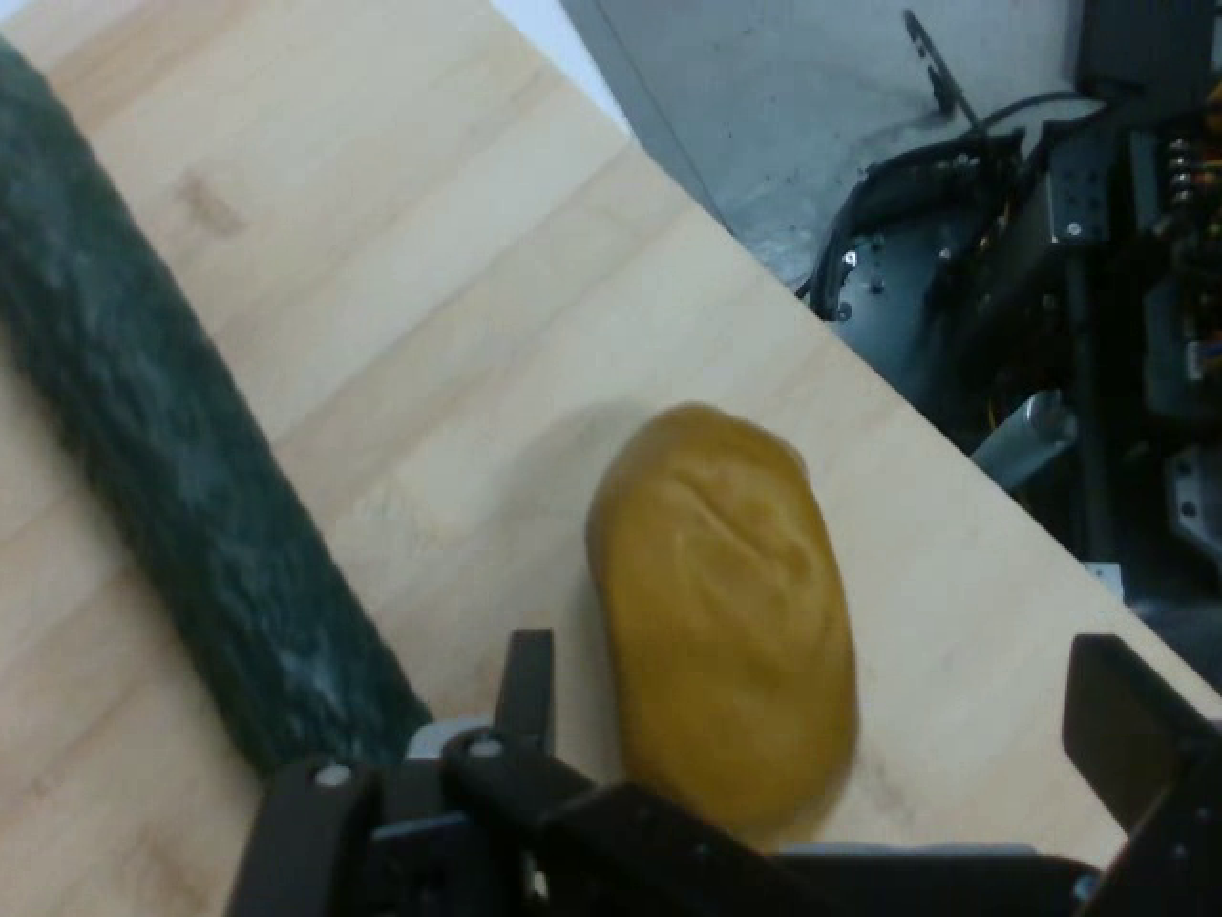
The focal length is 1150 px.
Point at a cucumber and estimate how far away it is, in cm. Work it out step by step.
Location: (172, 497)
Edge pixels: (80, 467), (232, 378)
Size in pixels = sqrt((232 - 80)^2 + (467 - 378)^2) = 176 px
True size ≈ 3.7 cm
Depth = focal length * true size / size in pixels = 1150 * 3.7 / 176 = 24.2 cm
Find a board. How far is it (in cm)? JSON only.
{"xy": [419, 249], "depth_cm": 29.4}
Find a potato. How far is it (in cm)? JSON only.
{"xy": [724, 593], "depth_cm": 21.9}
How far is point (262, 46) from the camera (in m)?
0.31
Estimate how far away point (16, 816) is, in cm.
25.7
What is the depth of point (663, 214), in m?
0.30
